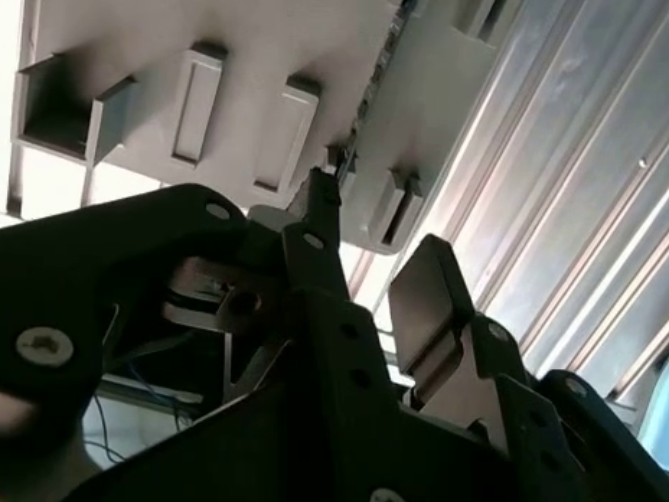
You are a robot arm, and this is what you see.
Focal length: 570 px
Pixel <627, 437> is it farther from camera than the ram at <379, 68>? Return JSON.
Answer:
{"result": false}
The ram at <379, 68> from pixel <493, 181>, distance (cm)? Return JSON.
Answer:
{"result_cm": 8.8}
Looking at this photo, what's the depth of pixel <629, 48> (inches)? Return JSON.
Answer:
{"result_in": 10.9}
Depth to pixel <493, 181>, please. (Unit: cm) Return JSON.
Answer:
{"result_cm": 30.9}
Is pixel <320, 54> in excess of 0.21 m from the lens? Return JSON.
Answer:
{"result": true}
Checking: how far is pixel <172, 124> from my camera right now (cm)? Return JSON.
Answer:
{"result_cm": 27.9}
